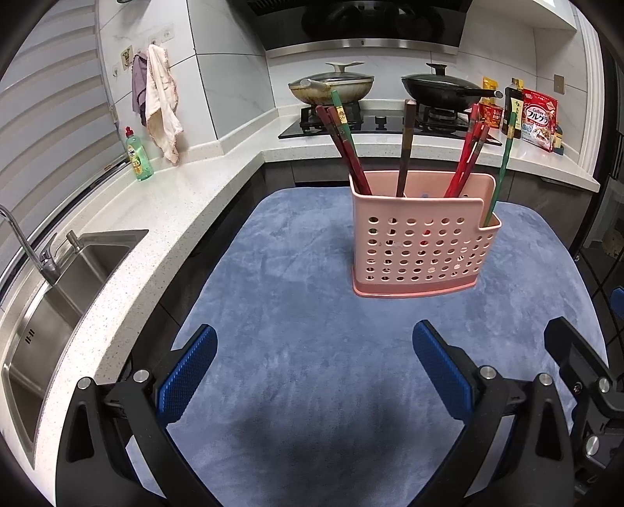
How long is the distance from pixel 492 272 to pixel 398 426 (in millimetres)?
266

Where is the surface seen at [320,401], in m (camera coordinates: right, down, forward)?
(0.008, 0.151, 0.211)

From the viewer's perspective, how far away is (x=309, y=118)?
79.5 centimetres

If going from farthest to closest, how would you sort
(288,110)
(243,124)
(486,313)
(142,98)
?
(288,110)
(243,124)
(142,98)
(486,313)

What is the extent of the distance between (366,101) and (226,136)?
68.7 centimetres

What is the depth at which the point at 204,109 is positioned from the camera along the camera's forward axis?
1.893 ft

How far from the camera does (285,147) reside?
63.3 centimetres

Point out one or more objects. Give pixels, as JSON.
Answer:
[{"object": "sink", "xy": [59, 296]}]

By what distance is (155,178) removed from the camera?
67.6cm

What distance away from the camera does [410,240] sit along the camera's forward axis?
235 millimetres

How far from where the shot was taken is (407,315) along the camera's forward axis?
27.3 centimetres

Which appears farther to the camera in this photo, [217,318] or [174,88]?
[174,88]

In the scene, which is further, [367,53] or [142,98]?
[367,53]

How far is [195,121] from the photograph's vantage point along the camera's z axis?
1.984ft

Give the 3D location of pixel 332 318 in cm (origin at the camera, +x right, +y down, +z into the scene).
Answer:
(2.3, 8.0, 28.4)

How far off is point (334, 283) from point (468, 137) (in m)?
0.256

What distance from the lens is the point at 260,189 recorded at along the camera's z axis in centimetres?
67.9

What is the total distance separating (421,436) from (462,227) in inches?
8.63
